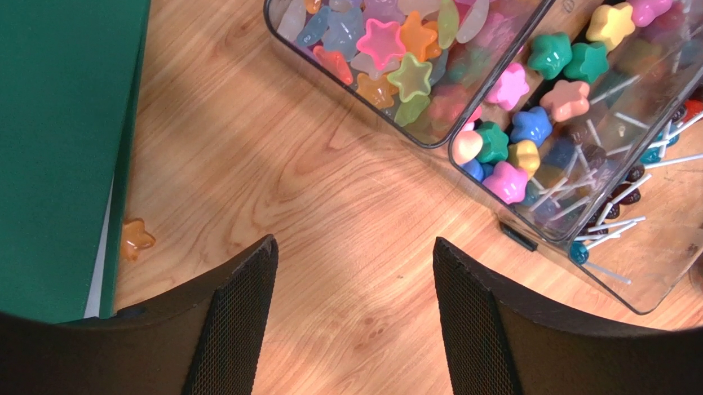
[request] I'd like the distance from the camera to the green folder at pixel (58,121).
Options: 6 cm | 14 cm
[reply] 14 cm
[request] What distance separates the green folder at pixel (58,121) from the spot at pixel (613,289)?
Options: 62 cm | 19 cm | 34 cm
[reply] 34 cm
[request] how far is it the spot at pixel (257,102) to the spot at pixel (582,320)
Options: 7 cm | 16 cm
[reply] 16 cm
[request] Please tell me the depth of the spot at pixel (616,269) as seen from the camera.
Options: 51 cm | 26 cm | 7 cm | 13 cm
[reply] 26 cm
[request] Need to know if the spot at pixel (257,102) is further from the camera than the spot at pixel (613,289).
Options: Yes | No
[reply] No
